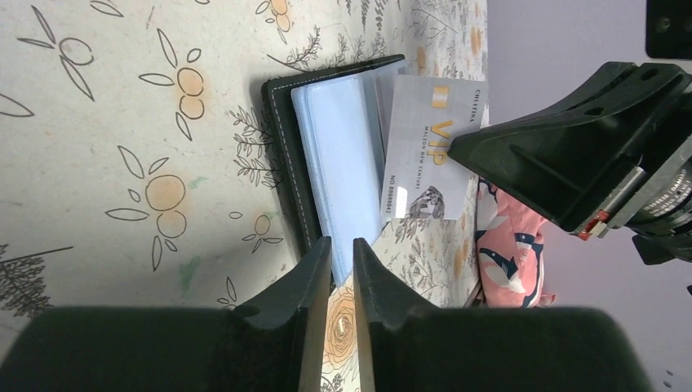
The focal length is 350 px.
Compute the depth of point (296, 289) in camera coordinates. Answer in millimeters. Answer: 89
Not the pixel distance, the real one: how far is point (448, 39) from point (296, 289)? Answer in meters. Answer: 0.36
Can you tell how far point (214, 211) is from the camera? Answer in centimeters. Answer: 12
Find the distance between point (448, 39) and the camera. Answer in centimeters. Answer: 37
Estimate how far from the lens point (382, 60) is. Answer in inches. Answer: 9
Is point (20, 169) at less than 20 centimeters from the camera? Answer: yep
